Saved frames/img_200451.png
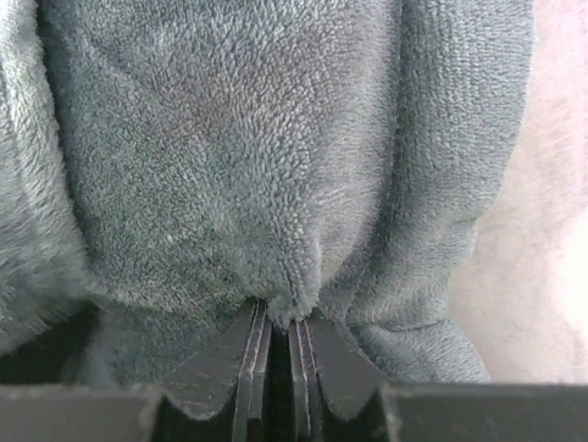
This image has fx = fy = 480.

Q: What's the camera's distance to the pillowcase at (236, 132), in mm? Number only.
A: 119
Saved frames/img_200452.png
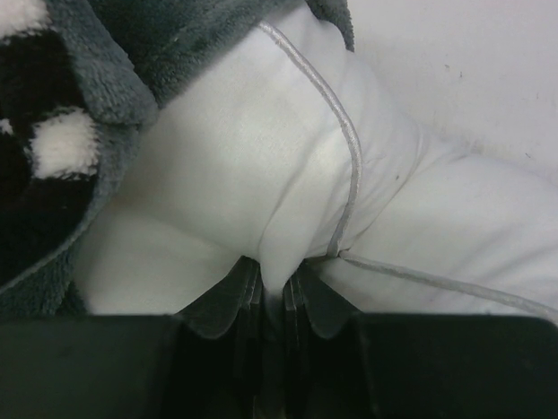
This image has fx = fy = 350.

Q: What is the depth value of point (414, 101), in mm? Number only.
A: 351
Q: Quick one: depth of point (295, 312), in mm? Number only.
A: 82
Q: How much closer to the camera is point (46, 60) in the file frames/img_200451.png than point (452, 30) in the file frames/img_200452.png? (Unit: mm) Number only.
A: 224
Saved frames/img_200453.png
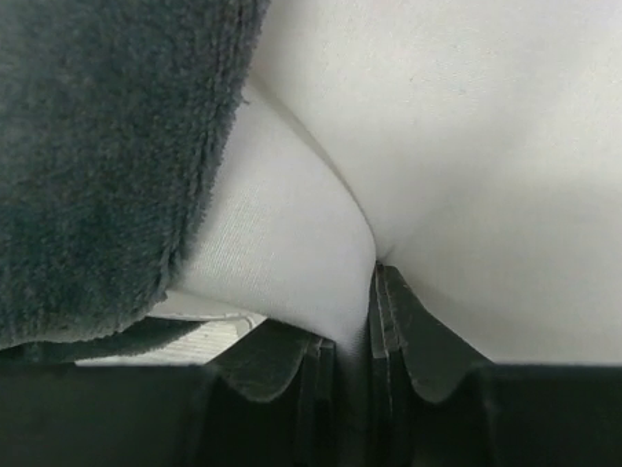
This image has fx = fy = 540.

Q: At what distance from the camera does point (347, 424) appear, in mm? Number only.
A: 103
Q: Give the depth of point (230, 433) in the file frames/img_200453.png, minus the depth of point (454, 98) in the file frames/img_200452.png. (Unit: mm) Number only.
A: -316
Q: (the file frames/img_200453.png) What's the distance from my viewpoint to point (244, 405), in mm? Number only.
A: 40
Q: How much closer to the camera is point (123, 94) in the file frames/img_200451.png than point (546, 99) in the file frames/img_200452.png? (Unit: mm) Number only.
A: 227
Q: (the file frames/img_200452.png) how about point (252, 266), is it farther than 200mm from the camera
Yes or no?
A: no
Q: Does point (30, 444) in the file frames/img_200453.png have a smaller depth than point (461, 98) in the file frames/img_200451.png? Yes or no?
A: yes
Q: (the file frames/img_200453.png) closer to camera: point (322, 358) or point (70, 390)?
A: point (70, 390)
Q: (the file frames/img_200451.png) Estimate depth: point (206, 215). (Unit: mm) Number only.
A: 126
